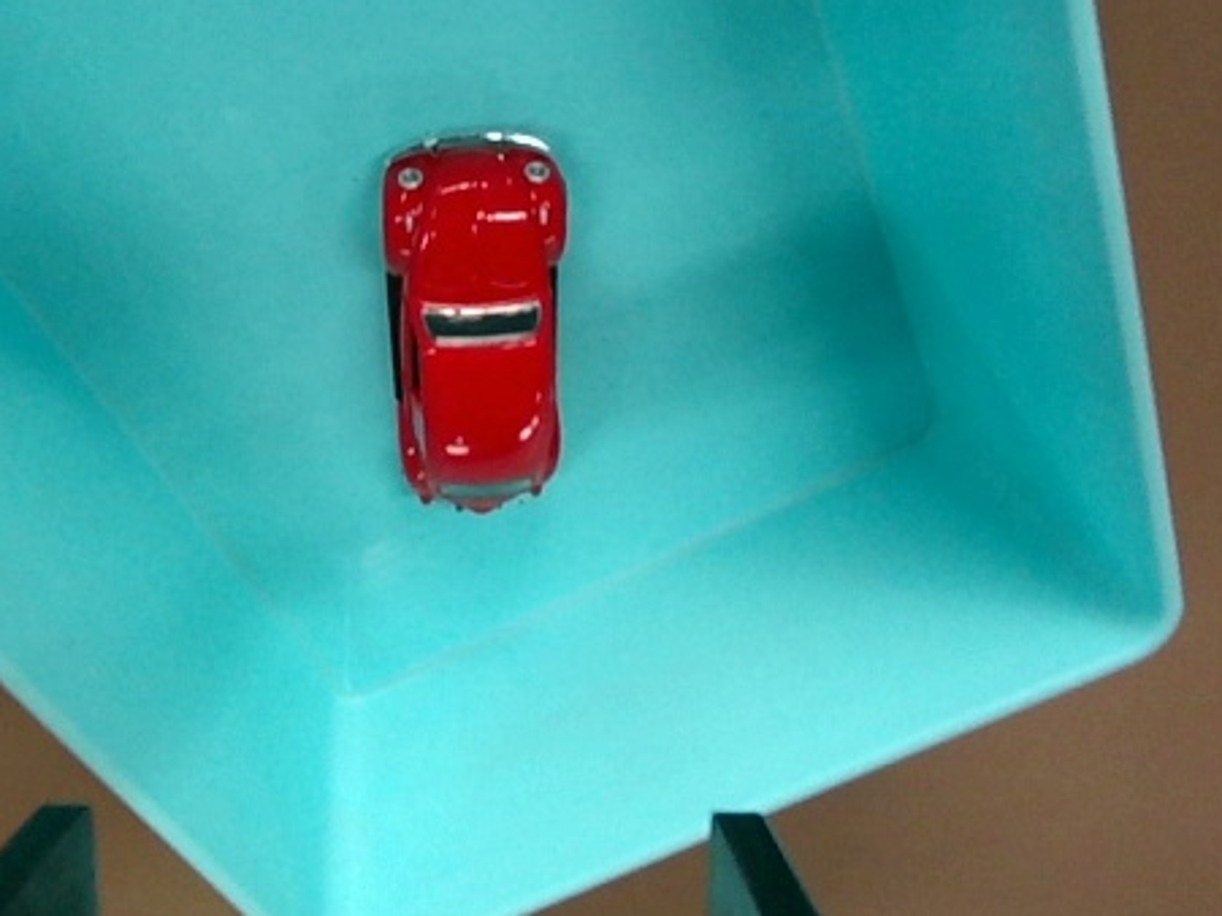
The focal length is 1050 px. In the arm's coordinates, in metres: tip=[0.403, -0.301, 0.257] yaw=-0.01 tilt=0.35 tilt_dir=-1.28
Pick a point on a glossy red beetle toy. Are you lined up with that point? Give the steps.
Glossy red beetle toy: pixel (478, 231)
Spot straight below the gripper: (377, 417)
Error right in the picture ≈ 0.026 m
Error up in the picture ≈ 0.063 m
Picture right, in the arm's axes = (cos(yaw), sin(yaw)) = (cos(-0.01), sin(-0.01)) = (1.000, -0.010)
Picture up, in the arm's axes = (-sin(yaw), cos(yaw)) = (0.010, 1.000)
Move = error right · picture right + error up · picture up = 0.026 · (1.000, -0.010) + 0.063 · (0.010, 1.000) = (0.027, 0.063) m
Goal = tip + move = (0.403, -0.301) + (0.027, 0.063) = (0.430, -0.238) m
Length of the move = √(0.027² + 0.063²) = 0.069 m
Lined up (within 0.02 m)? 0.069 ≥ 0.02, so no
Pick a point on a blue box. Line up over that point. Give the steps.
Blue box: pixel (6, 109)
Spot straight below the gripper: (377, 417)
Error right in the picture ≈ -0.089 m
Error up in the picture ≈ 0.091 m
Picture right, in the arm's axes = (cos(yaw), sin(yaw)) = (cos(-0.01), sin(-0.01)) = (1.000, -0.010)
Picture up, in the arm's axes = (-sin(yaw), cos(yaw)) = (0.010, 1.000)
Move = error right · picture right + error up · picture up = -0.089 · (1.000, -0.010) + 0.091 · (0.010, 1.000) = (-0.088, 0.092) m
Goal = tip + move = (0.403, -0.301) + (-0.088, 0.092) = (0.315, -0.209) m
Length of the move = √((-0.088)² + 0.092²) = 0.127 m
Lined up already (within 0.02 m)? 0.127 ≥ 0.02, so no
